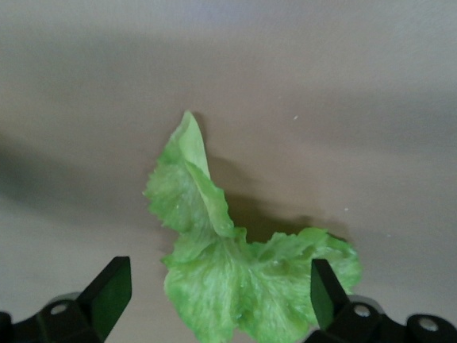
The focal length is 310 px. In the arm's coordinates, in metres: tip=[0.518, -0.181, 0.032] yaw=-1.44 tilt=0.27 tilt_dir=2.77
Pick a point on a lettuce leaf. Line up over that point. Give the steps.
Lettuce leaf: at (227, 283)
Where the gripper would land: (228, 246)
Gap right in the image: about -0.004 m
Gap up in the image: about -0.036 m
Image right, in the arm's axes = (cos(yaw), sin(yaw)) = (cos(-1.44), sin(-1.44)) = (0.130, -0.991)
Image up, in the arm's axes = (-sin(yaw), cos(yaw)) = (0.991, 0.130)
Move = gap right * image right + gap up * image up = -0.004 * (0.130, -0.991) + (-0.036) * (0.991, 0.130) = (-0.036, -0.001) m
New position = tip + move = (0.518, -0.181) + (-0.036, -0.001) = (0.482, -0.182) m
Length of the move = sqrt((-0.036)^2 + (-0.001)^2) = 0.036 m
Lined up before the move (within 0.02 m)? 0.036 >= 0.02, so no
